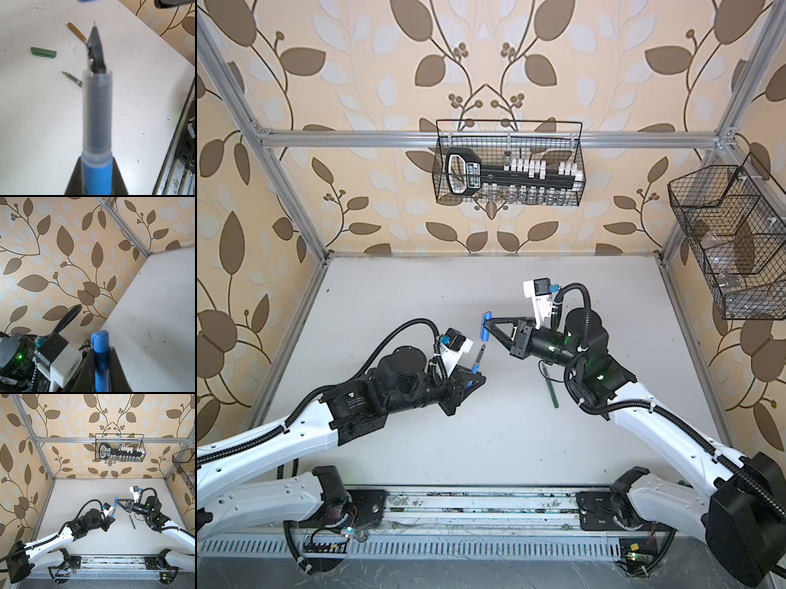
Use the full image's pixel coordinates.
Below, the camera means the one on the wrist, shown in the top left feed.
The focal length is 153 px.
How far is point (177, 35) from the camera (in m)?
0.614
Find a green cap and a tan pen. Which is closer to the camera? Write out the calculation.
Green cap: at (43, 52), depth ~ 35.5 cm
Tan pen: at (76, 32), depth ~ 43.0 cm
Depths: 35.5 < 43.0
Answer: green cap
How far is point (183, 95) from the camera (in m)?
0.463
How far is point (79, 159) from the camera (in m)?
0.087
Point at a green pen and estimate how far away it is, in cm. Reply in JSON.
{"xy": [73, 79], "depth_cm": 35.4}
